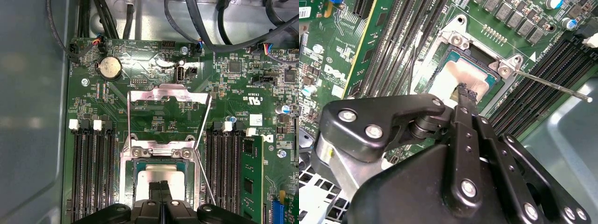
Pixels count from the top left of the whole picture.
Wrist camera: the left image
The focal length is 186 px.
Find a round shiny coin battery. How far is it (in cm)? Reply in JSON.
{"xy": [109, 68], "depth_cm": 17.3}
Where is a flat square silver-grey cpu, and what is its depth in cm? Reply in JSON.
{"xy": [161, 173], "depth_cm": 16.7}
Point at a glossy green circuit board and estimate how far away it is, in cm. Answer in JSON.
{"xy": [155, 60], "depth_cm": 18.1}
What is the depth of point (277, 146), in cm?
18.3
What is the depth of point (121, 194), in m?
0.171
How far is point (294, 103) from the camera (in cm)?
18.6
